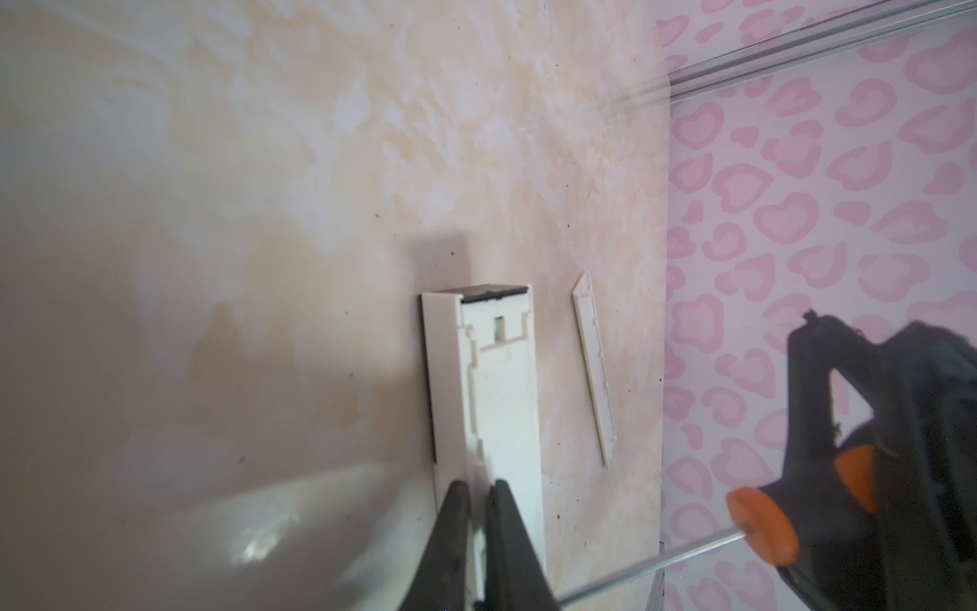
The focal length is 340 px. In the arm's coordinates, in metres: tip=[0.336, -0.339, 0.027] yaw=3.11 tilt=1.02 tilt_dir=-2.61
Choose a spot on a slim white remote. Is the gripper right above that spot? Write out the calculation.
Slim white remote: pixel (507, 403)
Spot straight below the gripper: (418, 481)
Error right in the picture ≈ 0.009 m
Error up in the picture ≈ 0.023 m
Picture right, in the arm's axes = (cos(yaw), sin(yaw)) = (cos(3.11), sin(3.11)) = (-1.000, 0.032)
Picture up, in the arm's axes = (-sin(yaw), cos(yaw)) = (-0.032, -1.000)
Move = error right * picture right + error up * picture up = 0.009 * (-1.000, 0.032) + 0.023 * (-0.032, -1.000) = (-0.010, -0.023) m
Target = tip + move = (0.336, -0.339) + (-0.010, -0.023) = (0.326, -0.362) m
Distance to move = sqrt((-0.010)^2 + (-0.023)^2) = 0.025 m
Lined up (within 0.02 m)? 0.025 >= 0.02, so no
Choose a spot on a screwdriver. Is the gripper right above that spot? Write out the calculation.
Screwdriver: pixel (762, 520)
Spot straight below the gripper: (418, 481)
Error right in the picture ≈ 0.053 m
Error up in the picture ≈ -0.008 m
Picture right, in the arm's axes = (cos(yaw), sin(yaw)) = (cos(3.11), sin(3.11)) = (-1.000, 0.032)
Picture up, in the arm's axes = (-sin(yaw), cos(yaw)) = (-0.032, -1.000)
Move = error right * picture right + error up * picture up = 0.053 * (-1.000, 0.032) + (-0.008) * (-0.032, -1.000) = (-0.053, 0.010) m
Target = tip + move = (0.336, -0.339) + (-0.053, 0.010) = (0.283, -0.329) m
Distance to move = sqrt((-0.053)^2 + 0.010^2) = 0.054 m
Lined up (within 0.02 m)? 0.054 >= 0.02, so no
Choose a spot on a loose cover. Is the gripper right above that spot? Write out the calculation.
Loose cover: pixel (594, 365)
Spot straight below the gripper: (418, 481)
Error right in the picture ≈ 0.167 m
Error up in the picture ≈ 0.012 m
Picture right, in the arm's axes = (cos(yaw), sin(yaw)) = (cos(3.11), sin(3.11)) = (-1.000, 0.032)
Picture up, in the arm's axes = (-sin(yaw), cos(yaw)) = (-0.032, -1.000)
Move = error right * picture right + error up * picture up = 0.167 * (-1.000, 0.032) + 0.012 * (-0.032, -1.000) = (-0.167, -0.007) m
Target = tip + move = (0.336, -0.339) + (-0.167, -0.007) = (0.169, -0.346) m
Distance to move = sqrt((-0.167)^2 + (-0.007)^2) = 0.167 m
Lined up (within 0.02 m)? 0.167 >= 0.02, so no
